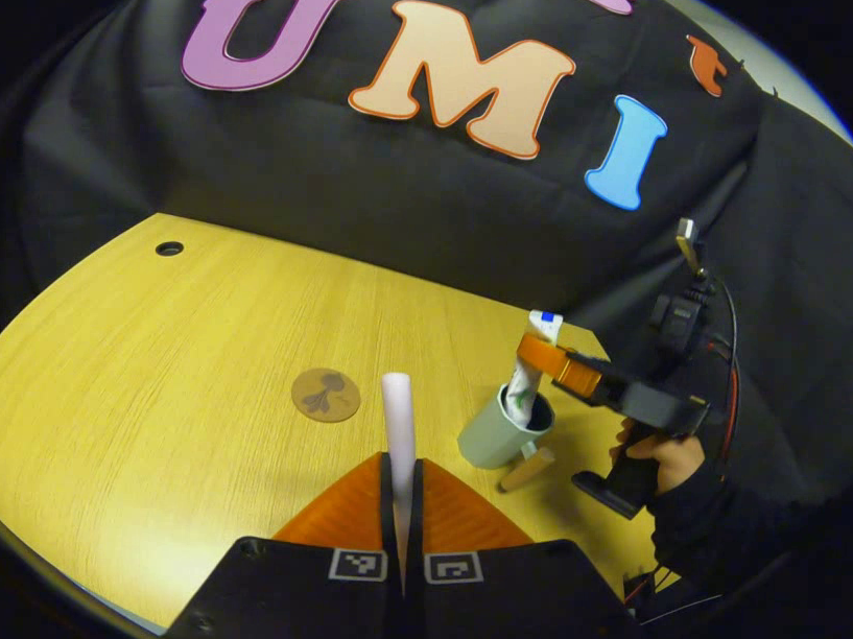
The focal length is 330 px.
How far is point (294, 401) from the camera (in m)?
0.348
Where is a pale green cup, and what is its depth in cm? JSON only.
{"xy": [493, 440], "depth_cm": 31.9}
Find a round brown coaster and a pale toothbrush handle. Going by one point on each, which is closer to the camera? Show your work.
Round brown coaster: pixel (326, 396), depth ≈ 36.7 cm
Pale toothbrush handle: pixel (399, 423), depth ≈ 13.2 cm
Depths: 13.2 < 36.7
Closer: pale toothbrush handle
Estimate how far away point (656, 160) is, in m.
0.474
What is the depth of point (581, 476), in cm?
26.3
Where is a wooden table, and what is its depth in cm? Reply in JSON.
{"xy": [157, 358], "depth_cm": 32.2}
